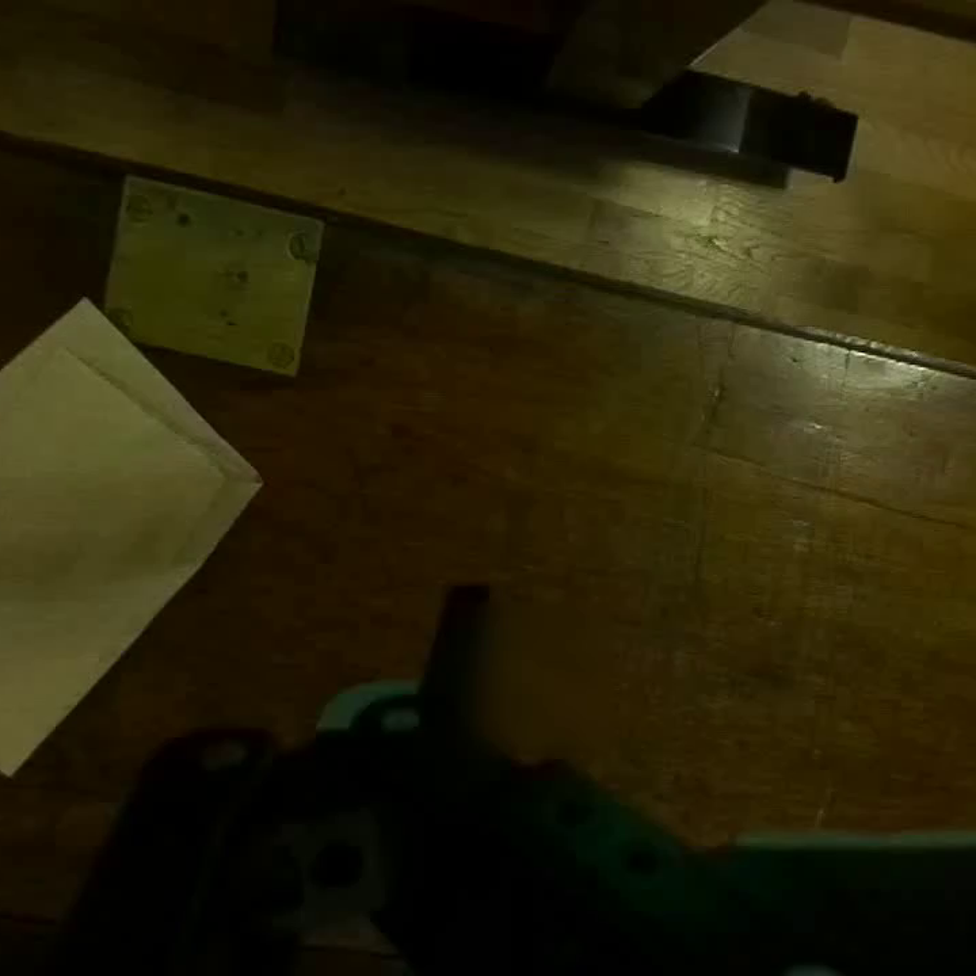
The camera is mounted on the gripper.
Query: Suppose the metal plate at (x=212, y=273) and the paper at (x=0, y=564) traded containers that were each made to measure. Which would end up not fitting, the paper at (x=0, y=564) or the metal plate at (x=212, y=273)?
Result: the paper
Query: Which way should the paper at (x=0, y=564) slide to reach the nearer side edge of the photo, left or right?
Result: left
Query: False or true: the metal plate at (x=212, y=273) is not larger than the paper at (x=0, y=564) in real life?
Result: true
